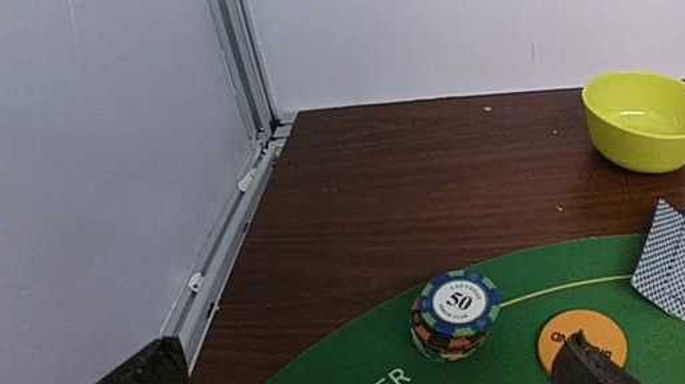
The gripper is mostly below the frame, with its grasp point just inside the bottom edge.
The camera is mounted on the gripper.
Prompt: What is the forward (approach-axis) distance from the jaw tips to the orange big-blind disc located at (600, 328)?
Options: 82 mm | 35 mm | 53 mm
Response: 82 mm

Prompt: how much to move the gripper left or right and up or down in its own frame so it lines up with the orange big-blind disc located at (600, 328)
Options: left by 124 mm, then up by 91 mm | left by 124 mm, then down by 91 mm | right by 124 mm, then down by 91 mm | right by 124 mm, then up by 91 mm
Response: right by 124 mm, then down by 91 mm

